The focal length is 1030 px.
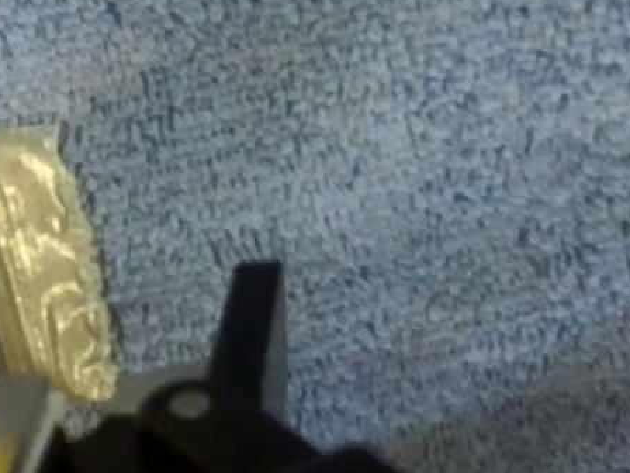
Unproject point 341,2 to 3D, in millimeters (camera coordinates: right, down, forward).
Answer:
(5, -42, 183)

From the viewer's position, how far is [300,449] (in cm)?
10.6

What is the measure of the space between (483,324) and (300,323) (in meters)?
0.036

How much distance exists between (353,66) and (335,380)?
0.063 metres

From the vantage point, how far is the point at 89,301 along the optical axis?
0.203 metres

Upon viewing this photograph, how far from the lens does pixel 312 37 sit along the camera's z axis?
185 mm

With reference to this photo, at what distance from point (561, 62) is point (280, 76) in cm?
5.1

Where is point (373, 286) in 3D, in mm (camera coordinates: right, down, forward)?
(11, 10, 200)

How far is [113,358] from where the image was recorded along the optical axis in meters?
0.207

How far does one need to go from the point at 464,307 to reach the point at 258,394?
0.082 m

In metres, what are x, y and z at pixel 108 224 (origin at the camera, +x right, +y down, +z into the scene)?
(-0.039, -0.002, 0.199)

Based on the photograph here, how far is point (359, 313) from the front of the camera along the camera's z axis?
0.202 meters

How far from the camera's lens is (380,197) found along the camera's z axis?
0.194 metres

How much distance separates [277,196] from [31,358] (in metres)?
0.058

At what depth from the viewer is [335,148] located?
191 mm

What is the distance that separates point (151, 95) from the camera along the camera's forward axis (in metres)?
0.191

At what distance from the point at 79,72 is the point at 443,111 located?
2.63 inches

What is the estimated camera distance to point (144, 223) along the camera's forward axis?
0.198 metres
